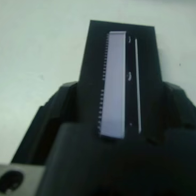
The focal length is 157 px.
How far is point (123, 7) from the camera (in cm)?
15.7
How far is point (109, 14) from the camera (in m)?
0.15
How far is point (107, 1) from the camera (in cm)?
15.8
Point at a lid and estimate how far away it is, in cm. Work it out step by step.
Position in the image: (120, 76)
Edge pixels: (79, 80), (162, 81)
Size in the image = sqrt((162 - 79)**2 + (81 - 80)**2) = 83 px
Physical size ~ 5.2 cm
Depth = focal length * physical size / size in the image = 157 * 5.2 / 83 = 9.8 cm
